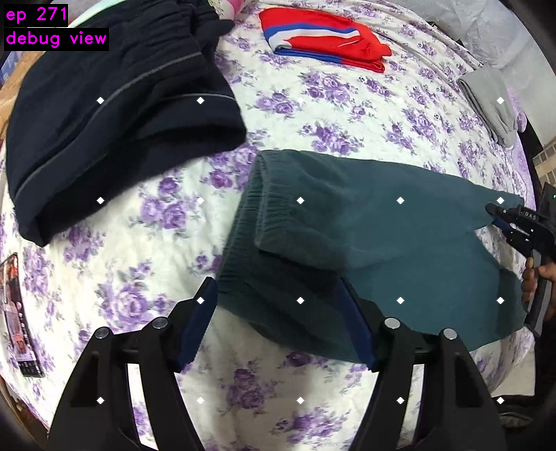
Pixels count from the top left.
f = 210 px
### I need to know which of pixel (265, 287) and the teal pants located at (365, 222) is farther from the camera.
the teal pants located at (365, 222)

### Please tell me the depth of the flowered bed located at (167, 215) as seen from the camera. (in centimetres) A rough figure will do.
15 cm

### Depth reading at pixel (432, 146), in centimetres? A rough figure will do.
24 cm

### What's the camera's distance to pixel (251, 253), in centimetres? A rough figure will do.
14 cm

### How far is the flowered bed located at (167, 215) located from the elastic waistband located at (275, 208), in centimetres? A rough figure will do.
8 cm

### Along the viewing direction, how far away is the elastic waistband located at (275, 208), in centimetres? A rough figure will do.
15 cm

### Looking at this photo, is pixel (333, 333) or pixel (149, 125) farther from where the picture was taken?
pixel (333, 333)

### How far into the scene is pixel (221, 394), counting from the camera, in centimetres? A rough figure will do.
12 cm

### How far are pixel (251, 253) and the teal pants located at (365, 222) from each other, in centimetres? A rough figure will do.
10 cm

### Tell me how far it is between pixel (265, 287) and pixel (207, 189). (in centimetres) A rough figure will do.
9 cm

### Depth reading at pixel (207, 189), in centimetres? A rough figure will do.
17 cm

